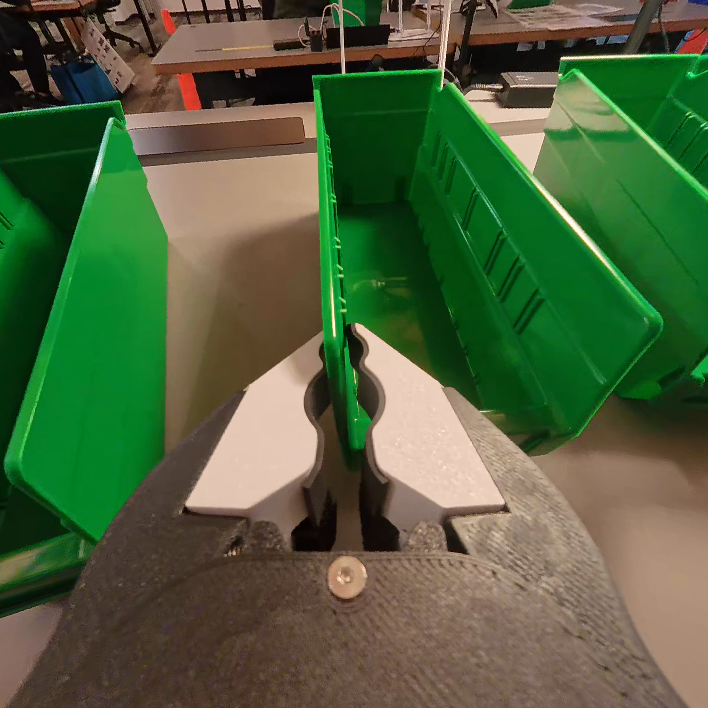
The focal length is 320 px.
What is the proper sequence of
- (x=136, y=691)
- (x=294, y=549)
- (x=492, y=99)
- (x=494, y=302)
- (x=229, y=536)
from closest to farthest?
(x=136, y=691), (x=229, y=536), (x=294, y=549), (x=494, y=302), (x=492, y=99)

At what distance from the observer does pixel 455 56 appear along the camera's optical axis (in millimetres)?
1392

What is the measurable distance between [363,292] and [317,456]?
196 millimetres

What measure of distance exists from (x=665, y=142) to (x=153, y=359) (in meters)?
0.429

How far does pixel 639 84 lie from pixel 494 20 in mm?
1768

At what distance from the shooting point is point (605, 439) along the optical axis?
0.185 meters

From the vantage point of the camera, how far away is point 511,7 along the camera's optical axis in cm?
162.3

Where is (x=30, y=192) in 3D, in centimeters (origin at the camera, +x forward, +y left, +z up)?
(24.2, 25.0, 12.3)

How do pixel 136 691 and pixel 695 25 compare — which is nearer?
pixel 136 691

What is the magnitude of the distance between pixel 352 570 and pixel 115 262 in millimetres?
183

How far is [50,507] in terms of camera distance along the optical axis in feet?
0.278

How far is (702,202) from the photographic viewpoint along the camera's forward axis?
15.2cm

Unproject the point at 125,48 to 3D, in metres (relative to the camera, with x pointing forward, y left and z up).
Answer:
(4.169, 2.979, 3.947)

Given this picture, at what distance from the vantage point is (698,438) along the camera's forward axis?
0.609 ft

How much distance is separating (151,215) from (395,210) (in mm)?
217

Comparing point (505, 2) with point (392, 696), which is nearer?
point (392, 696)

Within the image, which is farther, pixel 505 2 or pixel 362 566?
pixel 505 2

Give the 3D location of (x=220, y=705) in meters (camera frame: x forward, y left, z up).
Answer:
(0.037, 0.016, -0.043)

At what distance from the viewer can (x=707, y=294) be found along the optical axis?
0.149 metres

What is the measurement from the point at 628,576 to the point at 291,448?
0.572 ft

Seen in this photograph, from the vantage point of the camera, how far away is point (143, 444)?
15.0 cm

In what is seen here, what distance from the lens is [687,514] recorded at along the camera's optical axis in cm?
16.2

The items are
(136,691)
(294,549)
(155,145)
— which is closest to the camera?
(136,691)
